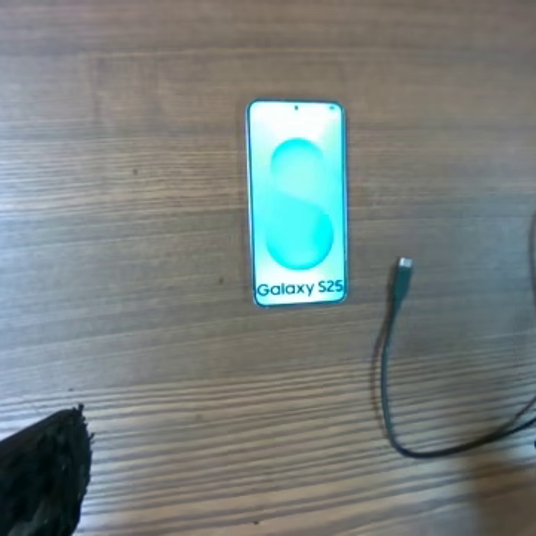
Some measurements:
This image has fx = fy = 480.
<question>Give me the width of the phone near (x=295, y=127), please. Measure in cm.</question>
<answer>About 6.9 centimeters.</answer>
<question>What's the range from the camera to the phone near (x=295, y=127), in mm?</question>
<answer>About 341 millimeters.</answer>
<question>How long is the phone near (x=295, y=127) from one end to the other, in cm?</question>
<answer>About 14.3 centimeters.</answer>
